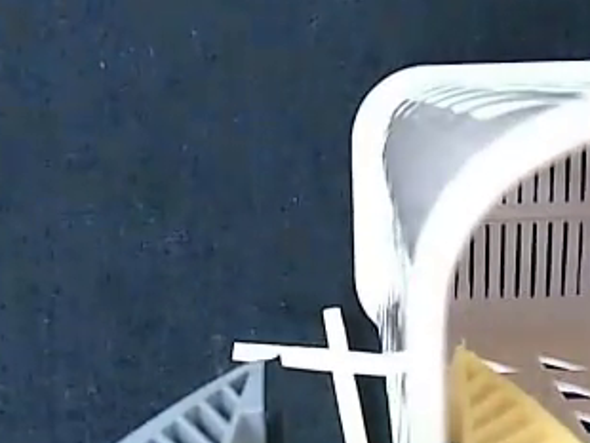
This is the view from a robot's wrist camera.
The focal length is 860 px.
The distance from the camera to pixel (x=221, y=350) is 258 mm.
Pixel (x=19, y=88) has a depth from the camera of 267 mm.
The range from the camera to pixel (x=303, y=295) is 256 mm.
The 3D distance between pixel (x=265, y=166) and pixel (x=286, y=244) comes to 24 mm.
Measured point to point, pixel (x=303, y=295) and pixel (x=221, y=350) are 30 mm apart.
